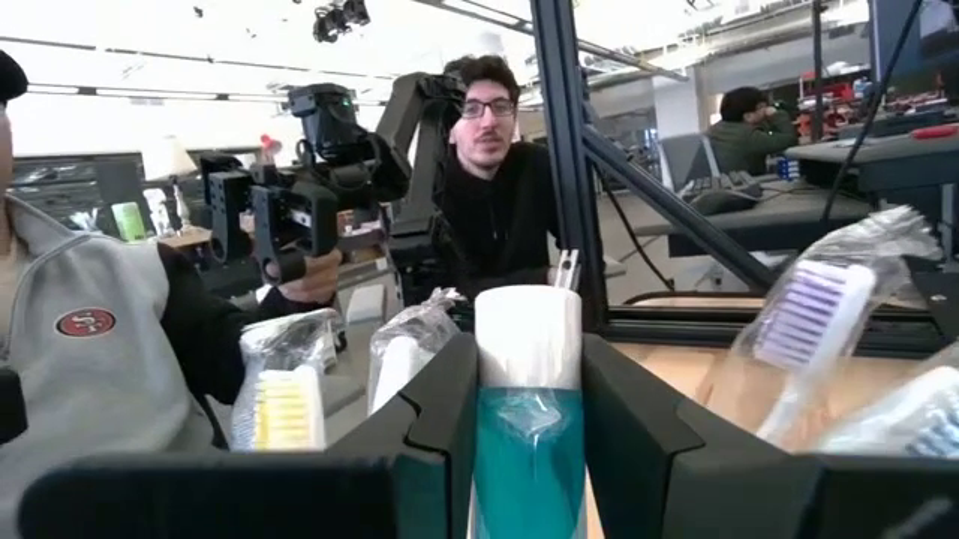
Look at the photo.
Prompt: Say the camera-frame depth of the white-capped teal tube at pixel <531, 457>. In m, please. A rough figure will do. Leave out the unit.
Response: 0.09

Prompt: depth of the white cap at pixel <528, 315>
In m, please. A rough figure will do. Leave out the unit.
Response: 0.09

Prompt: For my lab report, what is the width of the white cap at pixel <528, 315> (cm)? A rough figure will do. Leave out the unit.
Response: 2

